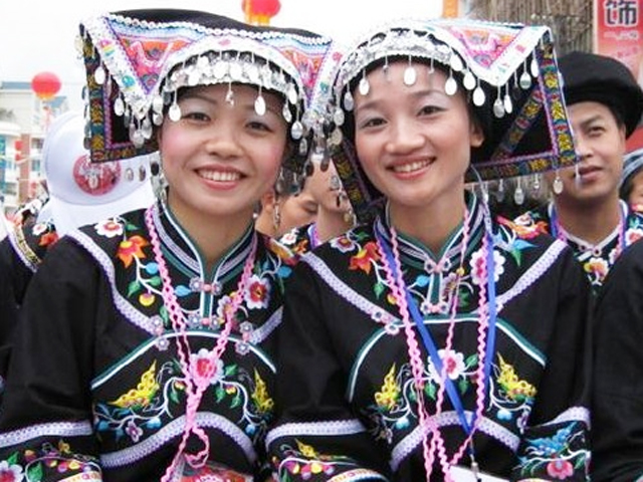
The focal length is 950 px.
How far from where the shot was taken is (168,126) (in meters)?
2.40

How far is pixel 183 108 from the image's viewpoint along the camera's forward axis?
7.72ft

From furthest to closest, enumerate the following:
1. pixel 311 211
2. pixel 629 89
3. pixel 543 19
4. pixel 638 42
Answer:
pixel 543 19, pixel 638 42, pixel 311 211, pixel 629 89

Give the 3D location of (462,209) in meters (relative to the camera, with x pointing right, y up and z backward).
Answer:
(0.37, 0.08, -2.47)

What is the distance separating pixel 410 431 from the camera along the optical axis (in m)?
2.22

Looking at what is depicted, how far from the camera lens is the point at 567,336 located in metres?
2.30

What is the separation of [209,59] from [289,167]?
488 millimetres

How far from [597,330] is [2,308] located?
1590mm

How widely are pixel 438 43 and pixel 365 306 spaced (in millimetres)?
672

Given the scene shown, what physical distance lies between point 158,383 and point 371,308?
547 millimetres

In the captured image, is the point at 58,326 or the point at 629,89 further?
the point at 629,89

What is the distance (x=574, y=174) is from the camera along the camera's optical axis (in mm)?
3318

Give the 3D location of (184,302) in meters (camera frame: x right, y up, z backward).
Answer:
(-0.34, -0.15, -2.37)

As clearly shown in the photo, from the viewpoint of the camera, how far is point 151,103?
2.37 meters

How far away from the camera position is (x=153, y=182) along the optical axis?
267 cm

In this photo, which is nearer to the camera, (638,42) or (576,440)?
(576,440)

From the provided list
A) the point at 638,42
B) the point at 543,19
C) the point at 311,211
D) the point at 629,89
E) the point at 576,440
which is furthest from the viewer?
the point at 543,19

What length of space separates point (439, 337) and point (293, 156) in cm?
69

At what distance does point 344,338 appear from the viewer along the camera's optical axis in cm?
230

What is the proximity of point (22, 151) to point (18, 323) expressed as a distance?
4706 cm

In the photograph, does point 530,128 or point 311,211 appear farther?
point 311,211

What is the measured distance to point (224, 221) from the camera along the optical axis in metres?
2.47

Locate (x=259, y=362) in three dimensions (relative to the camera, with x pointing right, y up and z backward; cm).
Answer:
(-15, -30, -237)
